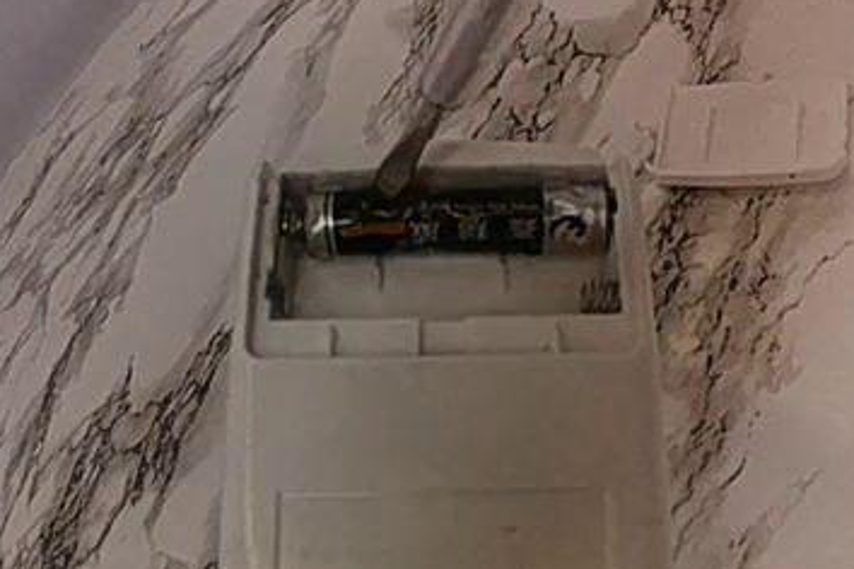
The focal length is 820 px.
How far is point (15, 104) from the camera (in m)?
0.489
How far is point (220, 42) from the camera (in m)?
0.374
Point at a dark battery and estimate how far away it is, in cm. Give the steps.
Position in the image: (512, 218)
Opposite edges: (297, 222), (611, 219)
Span in the image = √((611 − 297)² + (222 − 219)²) = 314 px
Real span ≈ 4.3 cm
Depth = focal length × real span ÷ span in the image = 820 × 4.3 ÷ 314 = 11.2 cm
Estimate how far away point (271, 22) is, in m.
0.354
